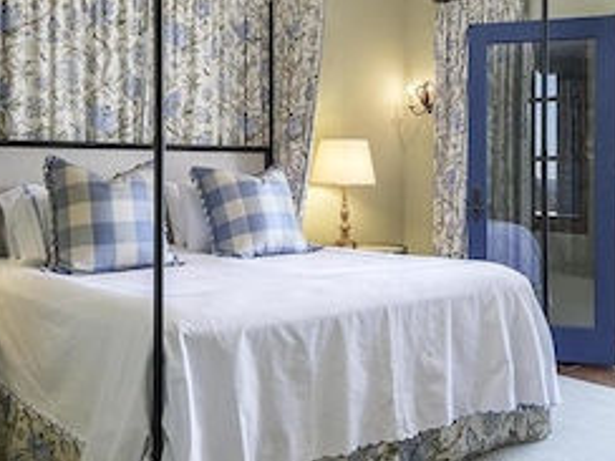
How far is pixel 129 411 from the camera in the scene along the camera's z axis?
85.6 inches

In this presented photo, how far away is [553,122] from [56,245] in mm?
3058

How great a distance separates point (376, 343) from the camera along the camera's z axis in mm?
2675

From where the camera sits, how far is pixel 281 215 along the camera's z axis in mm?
3940

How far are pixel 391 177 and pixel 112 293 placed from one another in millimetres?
3445

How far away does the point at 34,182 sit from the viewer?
380 cm

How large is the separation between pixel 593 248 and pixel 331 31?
2.26 m

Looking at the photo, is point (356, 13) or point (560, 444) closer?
point (560, 444)

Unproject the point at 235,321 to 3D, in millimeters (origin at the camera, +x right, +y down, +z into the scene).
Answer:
(-218, 269, 2332)

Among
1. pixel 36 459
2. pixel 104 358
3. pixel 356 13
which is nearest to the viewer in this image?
pixel 104 358

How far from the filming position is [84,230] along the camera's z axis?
3224 millimetres

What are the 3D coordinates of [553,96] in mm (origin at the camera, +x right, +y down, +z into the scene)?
(1544, -850, 4707)

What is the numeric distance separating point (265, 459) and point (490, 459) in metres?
1.15

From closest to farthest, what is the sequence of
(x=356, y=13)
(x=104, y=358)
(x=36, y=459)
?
(x=104, y=358), (x=36, y=459), (x=356, y=13)

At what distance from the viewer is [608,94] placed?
177 inches

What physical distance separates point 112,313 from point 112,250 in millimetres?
904

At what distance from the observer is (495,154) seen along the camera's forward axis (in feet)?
16.2

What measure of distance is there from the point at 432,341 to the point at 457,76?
2.81 m

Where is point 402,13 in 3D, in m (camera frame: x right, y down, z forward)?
(0.72, -1.67, 5.68)

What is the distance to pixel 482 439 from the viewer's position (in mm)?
3155

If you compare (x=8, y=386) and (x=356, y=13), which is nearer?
(x=8, y=386)

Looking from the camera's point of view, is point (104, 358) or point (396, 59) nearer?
point (104, 358)

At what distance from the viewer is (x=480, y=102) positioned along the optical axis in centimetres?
493
